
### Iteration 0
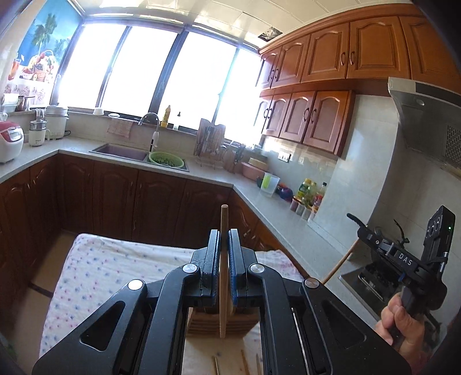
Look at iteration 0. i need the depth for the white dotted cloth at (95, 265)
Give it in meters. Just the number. 0.36

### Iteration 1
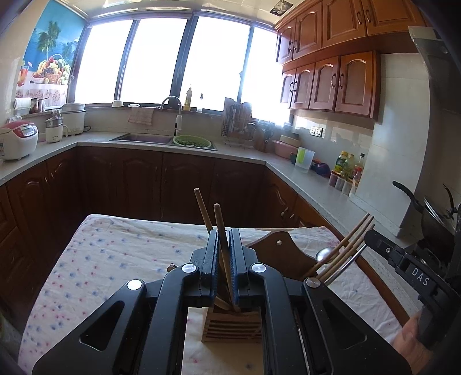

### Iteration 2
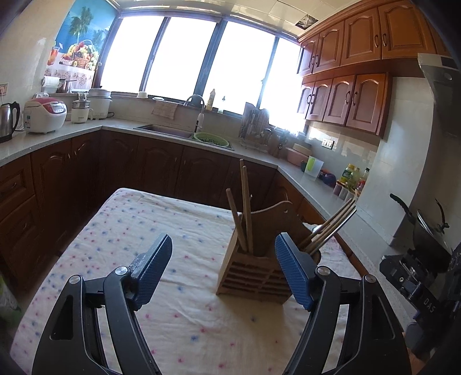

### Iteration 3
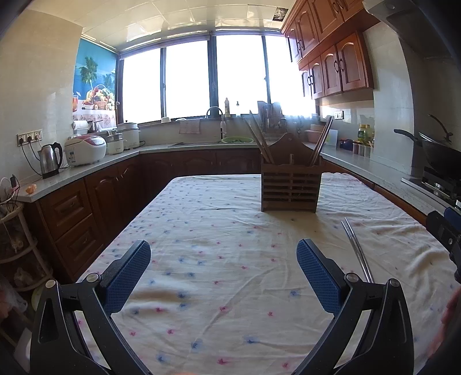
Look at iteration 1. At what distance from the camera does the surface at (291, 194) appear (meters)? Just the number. 0.86
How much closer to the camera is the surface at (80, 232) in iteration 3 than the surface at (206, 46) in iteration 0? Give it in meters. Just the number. 0.75
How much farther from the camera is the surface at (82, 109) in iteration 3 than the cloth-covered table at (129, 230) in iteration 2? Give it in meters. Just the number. 0.95
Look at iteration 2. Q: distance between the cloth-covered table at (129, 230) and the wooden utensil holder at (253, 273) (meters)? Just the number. 0.29
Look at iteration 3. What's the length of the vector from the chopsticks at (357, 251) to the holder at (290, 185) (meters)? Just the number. 0.21
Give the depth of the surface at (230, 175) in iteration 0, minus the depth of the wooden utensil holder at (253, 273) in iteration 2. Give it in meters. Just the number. 1.36
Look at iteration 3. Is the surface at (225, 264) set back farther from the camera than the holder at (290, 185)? No.
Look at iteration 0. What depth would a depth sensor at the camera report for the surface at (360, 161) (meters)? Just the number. 0.72
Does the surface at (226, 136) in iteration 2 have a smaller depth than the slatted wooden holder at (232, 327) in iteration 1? No.
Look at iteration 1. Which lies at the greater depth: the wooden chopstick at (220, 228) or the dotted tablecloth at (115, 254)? dotted tablecloth
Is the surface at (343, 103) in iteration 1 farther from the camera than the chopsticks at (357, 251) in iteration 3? Yes.
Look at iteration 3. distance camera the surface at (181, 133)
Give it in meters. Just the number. 1.92
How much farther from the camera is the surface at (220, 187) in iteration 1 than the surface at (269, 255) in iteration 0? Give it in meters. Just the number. 0.60
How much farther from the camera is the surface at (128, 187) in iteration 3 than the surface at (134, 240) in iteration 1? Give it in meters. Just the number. 0.95
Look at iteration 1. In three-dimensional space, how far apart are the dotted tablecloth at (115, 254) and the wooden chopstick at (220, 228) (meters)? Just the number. 0.31
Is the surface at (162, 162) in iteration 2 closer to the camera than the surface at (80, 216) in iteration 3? No.
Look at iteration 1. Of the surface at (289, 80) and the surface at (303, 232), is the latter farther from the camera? No.
